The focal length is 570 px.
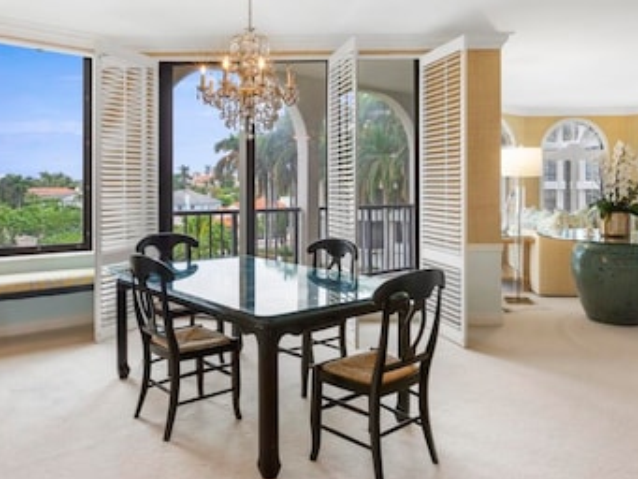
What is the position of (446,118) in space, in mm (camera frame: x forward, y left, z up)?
(4690, -1065, 1017)

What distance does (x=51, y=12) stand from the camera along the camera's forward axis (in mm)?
4260

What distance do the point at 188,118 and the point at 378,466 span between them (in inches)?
160

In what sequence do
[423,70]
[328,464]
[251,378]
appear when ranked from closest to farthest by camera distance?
[328,464] < [251,378] < [423,70]

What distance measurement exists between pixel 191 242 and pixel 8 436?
69.0 inches

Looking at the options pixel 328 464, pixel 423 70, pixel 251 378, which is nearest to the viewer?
pixel 328 464

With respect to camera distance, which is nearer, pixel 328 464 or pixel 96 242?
pixel 328 464

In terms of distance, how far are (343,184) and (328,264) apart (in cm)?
84

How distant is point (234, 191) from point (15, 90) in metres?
2.27

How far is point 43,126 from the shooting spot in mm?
5349

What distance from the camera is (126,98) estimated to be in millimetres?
4705

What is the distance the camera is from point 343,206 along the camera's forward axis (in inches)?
194

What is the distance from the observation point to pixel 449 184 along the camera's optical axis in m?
4.70

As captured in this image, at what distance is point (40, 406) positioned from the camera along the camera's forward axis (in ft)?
11.3

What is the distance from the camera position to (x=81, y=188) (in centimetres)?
544

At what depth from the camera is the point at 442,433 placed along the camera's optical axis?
3.06 meters

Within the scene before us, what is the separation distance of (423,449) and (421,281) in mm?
921

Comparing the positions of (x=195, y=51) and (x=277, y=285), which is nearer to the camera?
(x=277, y=285)

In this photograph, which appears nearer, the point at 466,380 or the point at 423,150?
the point at 466,380

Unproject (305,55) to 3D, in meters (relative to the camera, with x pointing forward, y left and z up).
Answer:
(5.05, 0.12, 1.68)

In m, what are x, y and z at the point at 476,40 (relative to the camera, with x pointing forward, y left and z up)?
(4.79, -1.36, 1.73)

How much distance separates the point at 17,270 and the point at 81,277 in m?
0.56

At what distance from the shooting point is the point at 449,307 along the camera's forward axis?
4811 mm
